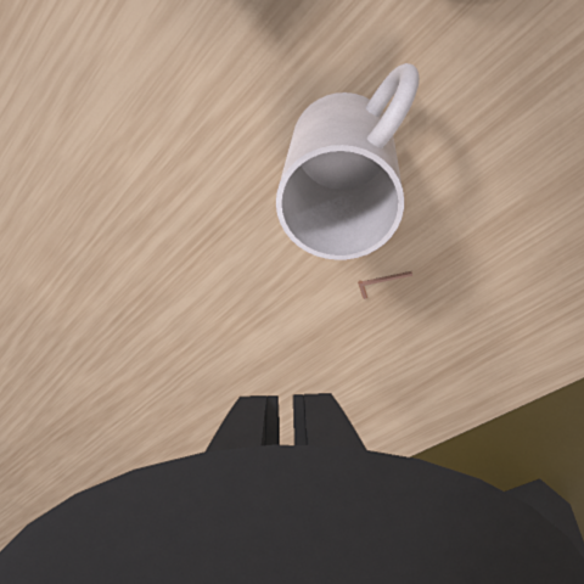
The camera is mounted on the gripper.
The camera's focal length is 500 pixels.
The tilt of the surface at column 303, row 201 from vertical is 0°.
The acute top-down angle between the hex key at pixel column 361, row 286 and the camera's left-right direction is 19°.
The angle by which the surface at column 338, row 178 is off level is 0°.
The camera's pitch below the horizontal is 52°.
